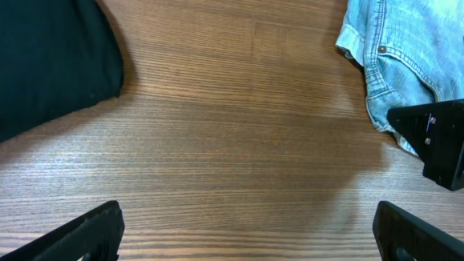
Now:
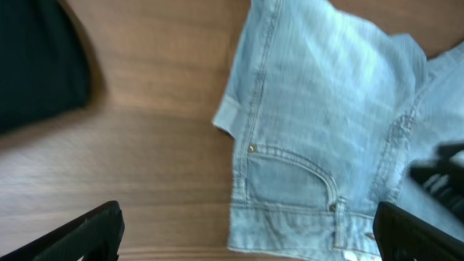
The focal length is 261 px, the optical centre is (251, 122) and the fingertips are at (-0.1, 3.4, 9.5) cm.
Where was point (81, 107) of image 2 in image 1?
[116, 97]
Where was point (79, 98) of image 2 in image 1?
[114, 86]
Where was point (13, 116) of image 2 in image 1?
[58, 104]
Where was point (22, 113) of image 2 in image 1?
[65, 101]
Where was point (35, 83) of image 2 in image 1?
[76, 72]
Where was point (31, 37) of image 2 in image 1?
[71, 29]
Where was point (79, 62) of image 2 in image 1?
[114, 52]
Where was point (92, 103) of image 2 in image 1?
[126, 93]
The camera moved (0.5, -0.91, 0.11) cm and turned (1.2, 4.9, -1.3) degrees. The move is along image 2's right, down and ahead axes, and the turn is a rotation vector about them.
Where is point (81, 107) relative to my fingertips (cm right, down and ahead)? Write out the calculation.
Match in image 1: (116, 97)
Lens distortion: small, but the parallax is too slight for a reliable depth
Depth by eye ≈ 21.3 cm
Right of the camera = (x - centre x) · depth / focal length = (81 - 251) · 21.3 / 261 = -13.9 cm
Down from the camera = (y - centre y) · depth / focal length = (107 - 122) · 21.3 / 261 = -1.2 cm
Offset = (right, down, depth) - fingertips = (-13.9, -1.2, 21.3) - (-0.1, 3.4, 9.5) = (-13.8, -4.6, 11.8) cm
Between the fingers? no
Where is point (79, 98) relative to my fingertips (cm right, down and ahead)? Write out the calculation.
Match in image 1: (114, 86)
Lens distortion: small
Without the rotation = (114, 86) rotated by (-1.2, -4.9, 1.3) degrees = (85, 86)
Shift in y = 86 - 98 = -12 px
Pixels from centre = 86 - 122 = -36 px
Depth = (focal length · move down - pixels from centre · move ahead) / shift = (261 · (-0.91) - (-36) · 0.11) / (-12) = (-237.51 - (-3.96)) / (-12) = -233.55 / (-12) = 19.5 cm
Right of the camera = (x - centre x) · depth / focal length = (79 - 251) · 19.5 / 261 = -12.9 cm
Down from the camera = (y - centre y) · depth / focal length = (98 - 122) · 19.5 / 261 = -1.8 cm
Offset = (right, down, depth) - fingertips = (-12.9, -1.8, 19.5) - (-0.1, 3.4, 9.5) = (-12.8, -5.2, 10.0) cm
Between the fingers? no
